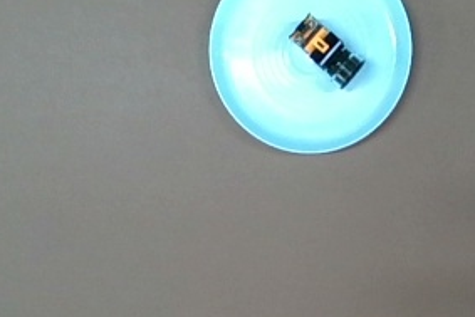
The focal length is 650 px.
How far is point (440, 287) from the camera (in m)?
0.644
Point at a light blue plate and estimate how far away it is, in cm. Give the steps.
Pixel: (272, 88)
Endpoints: (210, 49), (412, 49)
Apparent size = 412 - 210 = 202 px
True size ≈ 18.5 cm
Depth = focal length * true size / apparent size = 650 * 18.5 / 202 = 59.5 cm
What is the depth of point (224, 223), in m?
0.643
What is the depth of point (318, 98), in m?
0.611
